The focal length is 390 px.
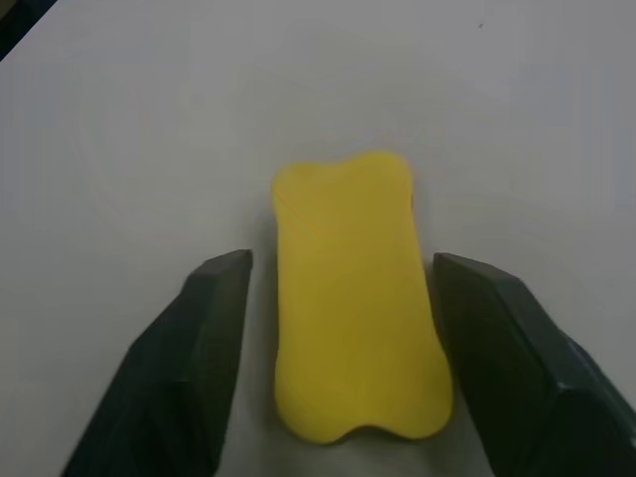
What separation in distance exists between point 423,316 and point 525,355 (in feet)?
0.086

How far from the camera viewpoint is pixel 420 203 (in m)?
0.109

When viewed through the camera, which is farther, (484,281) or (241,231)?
(241,231)

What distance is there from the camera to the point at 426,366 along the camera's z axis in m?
0.082

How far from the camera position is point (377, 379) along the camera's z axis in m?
0.081

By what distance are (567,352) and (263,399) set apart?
0.062 meters

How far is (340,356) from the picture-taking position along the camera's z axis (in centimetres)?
8.3

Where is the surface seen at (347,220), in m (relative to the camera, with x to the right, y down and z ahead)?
(0.007, -0.005, 0.100)

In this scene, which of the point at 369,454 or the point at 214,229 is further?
the point at 214,229

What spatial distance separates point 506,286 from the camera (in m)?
0.073

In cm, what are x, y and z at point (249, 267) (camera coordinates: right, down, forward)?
(-1.7, 0.7, 9.7)

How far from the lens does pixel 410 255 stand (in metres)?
0.093

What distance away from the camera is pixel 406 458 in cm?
7.9

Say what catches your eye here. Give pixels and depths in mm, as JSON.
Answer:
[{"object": "yellow block", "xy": [355, 297], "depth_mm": 89}]

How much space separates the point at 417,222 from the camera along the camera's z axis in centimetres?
10.6

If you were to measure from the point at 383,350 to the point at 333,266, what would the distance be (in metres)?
0.022
